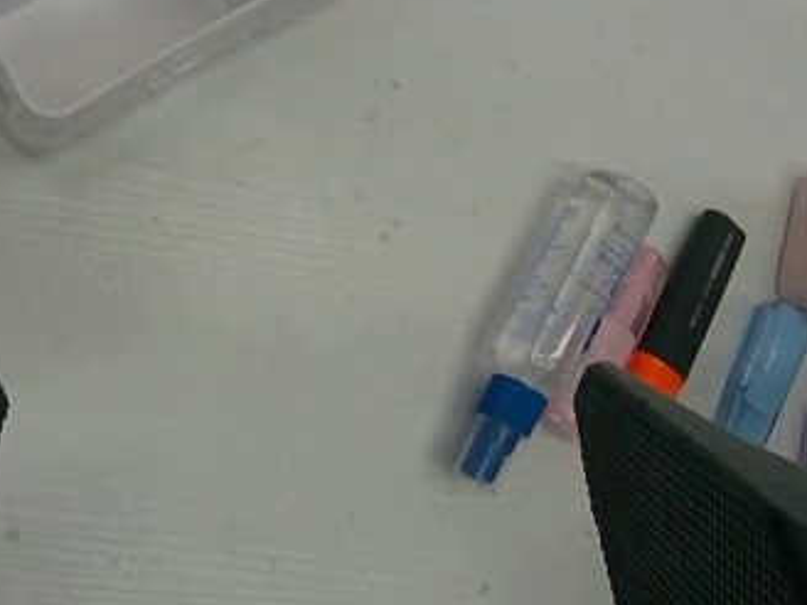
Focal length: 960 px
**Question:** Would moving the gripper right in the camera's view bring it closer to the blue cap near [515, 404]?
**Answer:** yes

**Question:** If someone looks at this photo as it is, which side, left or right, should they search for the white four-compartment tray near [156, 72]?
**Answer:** left

